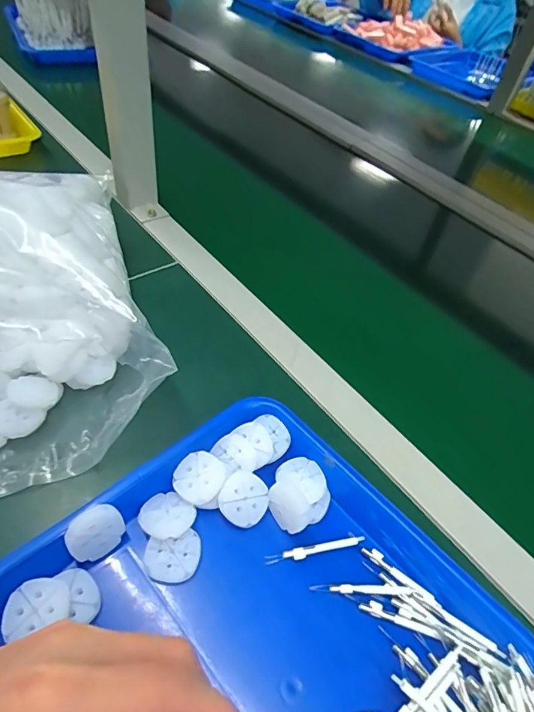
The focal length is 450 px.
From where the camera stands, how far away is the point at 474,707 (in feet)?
0.856

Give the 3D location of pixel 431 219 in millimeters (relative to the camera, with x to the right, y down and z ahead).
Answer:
(468, -388, 1275)

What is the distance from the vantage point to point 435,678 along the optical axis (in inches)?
10.14

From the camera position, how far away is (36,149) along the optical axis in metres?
0.664

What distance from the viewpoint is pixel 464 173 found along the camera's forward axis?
116.6cm

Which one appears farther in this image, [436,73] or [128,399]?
[436,73]

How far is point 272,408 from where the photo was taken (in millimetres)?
361

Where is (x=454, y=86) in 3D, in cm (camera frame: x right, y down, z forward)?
(47.2, -67.9, 113.0)

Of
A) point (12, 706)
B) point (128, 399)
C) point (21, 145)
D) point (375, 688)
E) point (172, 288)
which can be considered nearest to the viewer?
point (12, 706)

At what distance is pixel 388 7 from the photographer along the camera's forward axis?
56.90 inches

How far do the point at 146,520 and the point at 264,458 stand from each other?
94 millimetres

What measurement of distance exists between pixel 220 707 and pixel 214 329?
1.254 ft

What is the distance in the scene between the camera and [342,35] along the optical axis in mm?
1412

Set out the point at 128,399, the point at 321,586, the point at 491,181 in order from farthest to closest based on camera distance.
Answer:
1. the point at 491,181
2. the point at 128,399
3. the point at 321,586

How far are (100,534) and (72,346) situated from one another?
0.524ft

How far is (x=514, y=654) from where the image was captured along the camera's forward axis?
0.271 m

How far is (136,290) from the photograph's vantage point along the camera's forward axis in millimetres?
499

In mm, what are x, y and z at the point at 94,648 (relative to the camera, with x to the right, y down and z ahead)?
(-68, 116, 178)

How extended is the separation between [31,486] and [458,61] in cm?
155.8

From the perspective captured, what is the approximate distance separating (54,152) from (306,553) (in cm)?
67.3

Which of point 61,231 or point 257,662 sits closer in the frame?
point 257,662

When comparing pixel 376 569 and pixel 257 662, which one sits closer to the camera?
pixel 257 662

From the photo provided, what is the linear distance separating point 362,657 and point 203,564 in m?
0.113
